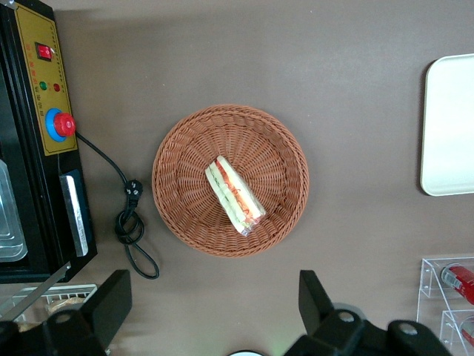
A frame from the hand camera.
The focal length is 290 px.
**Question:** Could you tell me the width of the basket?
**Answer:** 0.292 meters

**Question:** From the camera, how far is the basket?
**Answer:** 0.544 meters

